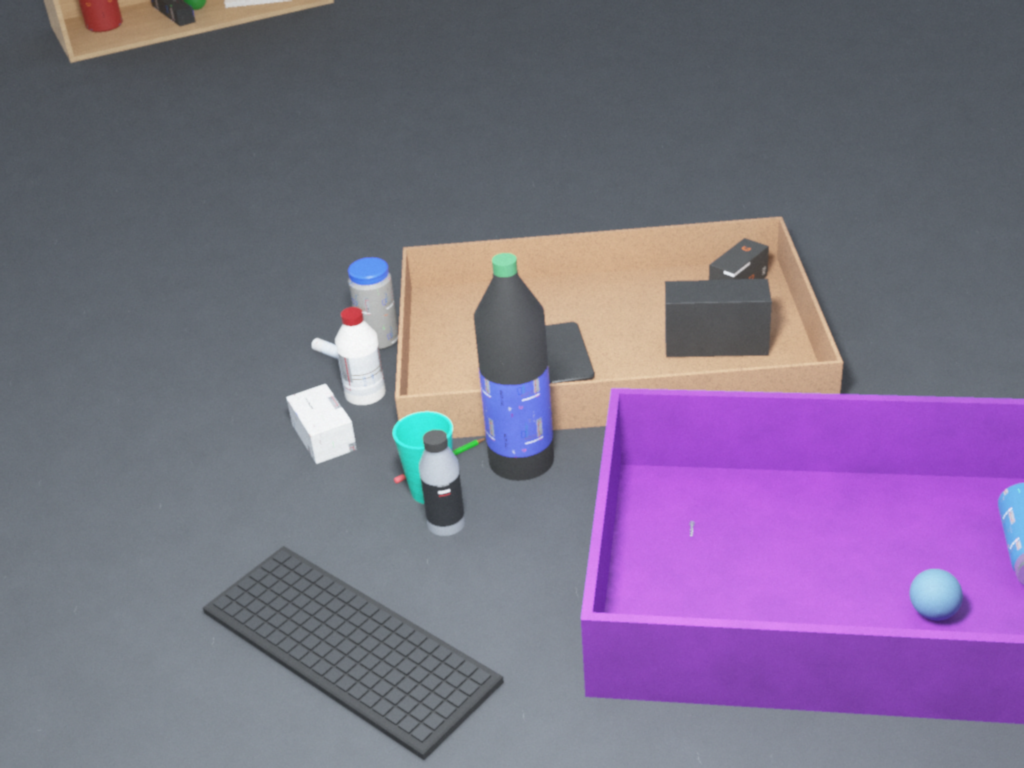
Input: 240 cm — is the keyboard located at (355, 650) closer than that to the camera? (yes/no)
Output: Yes.
Input: Say the depth of the bottle located at (441, 485). A rough figure will do. Tell me briefly.
Output: The camera is 161 cm from the bottle located at (441, 485).
Input: What distance separates the ball located at (936, 594) from the bottle located at (441, 485)? A rough figure will do. Tell me briefly.
Output: Straight line: 58 cm.
Input: What distance is the ball located at (936, 594) from the camera at? A rough figure will do. Tell me briefly.
Output: The depth is 145 cm.
Input: From this vantage point, how far off is the point at (792, 710)? A rough figure will do. Tell me briefly.
Output: Roughly 140 cm from the viewpoint.
